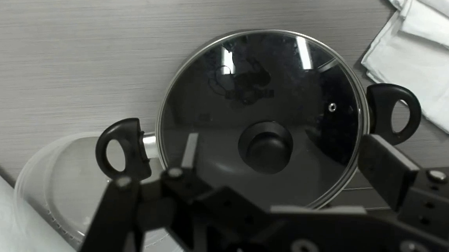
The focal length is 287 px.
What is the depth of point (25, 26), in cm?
39.4
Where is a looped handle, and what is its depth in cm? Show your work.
Position in the image: (380, 107)
Edges: (391, 84), (398, 144)
Apparent size = sqrt((398 - 391)^2 + (144 - 84)^2) = 60 px
Actual size ≈ 7.2 cm
Depth = focal length * actual size / apparent size = 287 * 7.2 / 60 = 34.4 cm
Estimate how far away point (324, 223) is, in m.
0.09
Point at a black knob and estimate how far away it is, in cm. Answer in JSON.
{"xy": [269, 152], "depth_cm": 28.7}
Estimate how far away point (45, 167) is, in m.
0.46
